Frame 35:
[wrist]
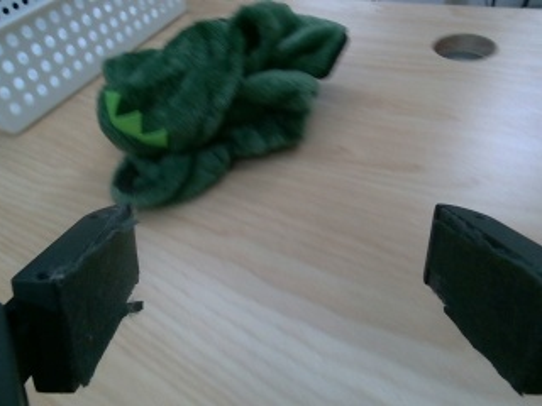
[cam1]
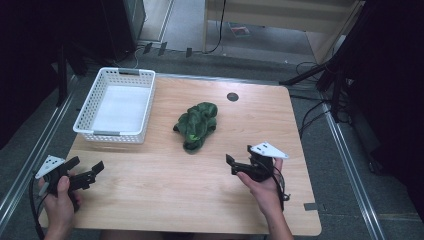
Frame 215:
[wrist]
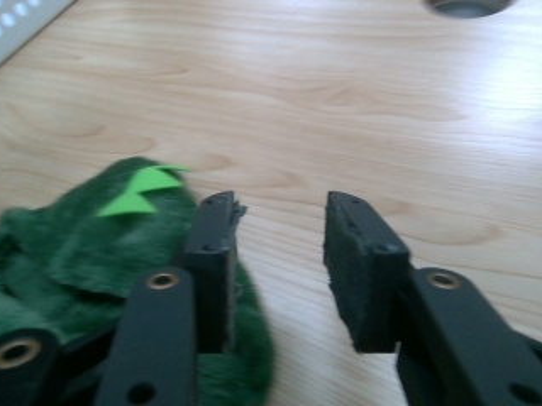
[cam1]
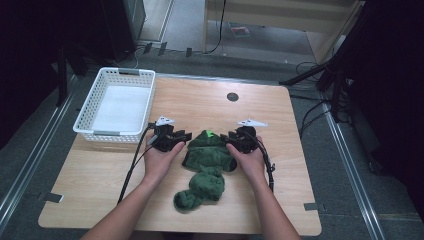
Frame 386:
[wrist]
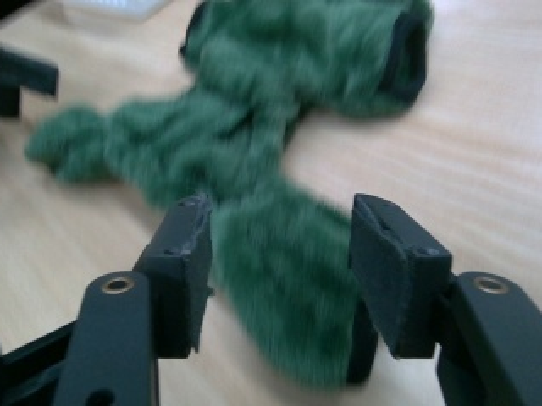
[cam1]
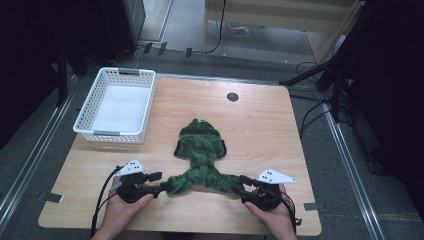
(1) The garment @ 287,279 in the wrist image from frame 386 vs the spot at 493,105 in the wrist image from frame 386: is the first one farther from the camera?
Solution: no
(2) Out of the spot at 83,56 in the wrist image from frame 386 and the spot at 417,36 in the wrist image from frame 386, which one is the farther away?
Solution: spot at 83,56 in the wrist image from frame 386
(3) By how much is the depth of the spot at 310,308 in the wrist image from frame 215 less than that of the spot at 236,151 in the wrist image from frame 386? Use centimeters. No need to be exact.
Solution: 4
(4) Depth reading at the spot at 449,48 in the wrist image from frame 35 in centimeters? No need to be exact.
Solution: 33
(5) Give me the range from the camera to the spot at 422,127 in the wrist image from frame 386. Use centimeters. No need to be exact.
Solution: 20
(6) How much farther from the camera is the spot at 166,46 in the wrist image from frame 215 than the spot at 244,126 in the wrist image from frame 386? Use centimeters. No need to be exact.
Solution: 7
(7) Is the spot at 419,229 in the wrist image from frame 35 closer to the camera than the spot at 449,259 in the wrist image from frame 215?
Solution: no
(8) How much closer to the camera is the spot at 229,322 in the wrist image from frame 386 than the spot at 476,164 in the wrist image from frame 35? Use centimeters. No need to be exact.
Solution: 8
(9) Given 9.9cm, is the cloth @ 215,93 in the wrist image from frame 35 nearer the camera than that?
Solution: no
